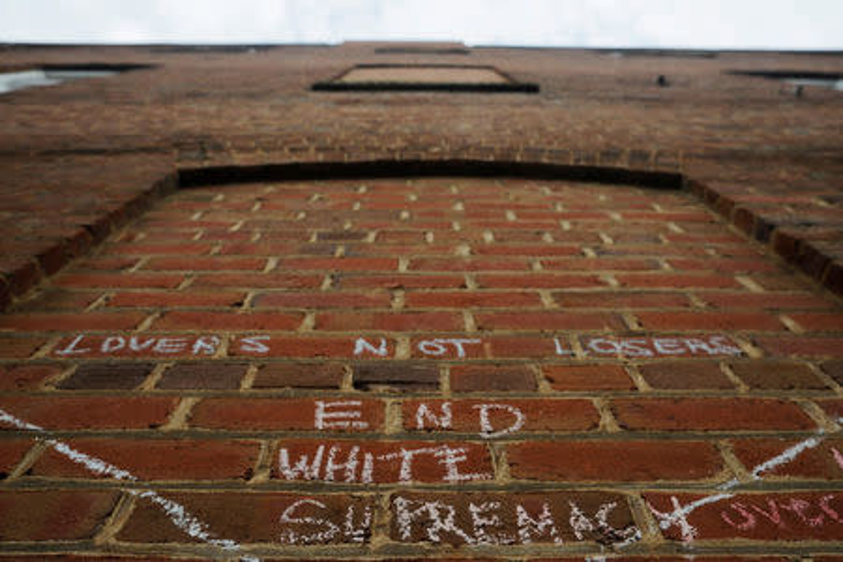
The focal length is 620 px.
Question: depth of the red brick at x=251, y=517
Options: 507 millimeters | 264 millimeters
Answer: 507 millimeters

Question: The dark window opening at x=424, y=79 is how far from the camera?
Options: 2723 millimeters | 1614 millimeters
Answer: 2723 millimeters

Question: Is the surface at x=347, y=396 farther from the camera than the surface at x=527, y=328, or is it the other way around?
Options: the surface at x=527, y=328 | the surface at x=347, y=396
Answer: the surface at x=527, y=328

Question: Let me know the depth of the surface at x=42, y=349.
Options: 1287 millimeters | 693 millimeters
Answer: 693 millimeters

Question: What's the distance from my viewpoint to the surface at x=280, y=428?
Options: 1127 millimeters | 589 millimeters
Answer: 589 millimeters

Question: Could you tell me how far apart the dark window opening at x=424, y=79 and the red brick at x=251, y=517 really are?
Options: 4789 millimeters | 2470 millimeters | 9287 millimeters
Answer: 2470 millimeters

Question: Can you estimate how far the surface at x=527, y=328 is from the surface at x=42, y=349?
Options: 1029 millimeters | 553 millimeters
Answer: 553 millimeters

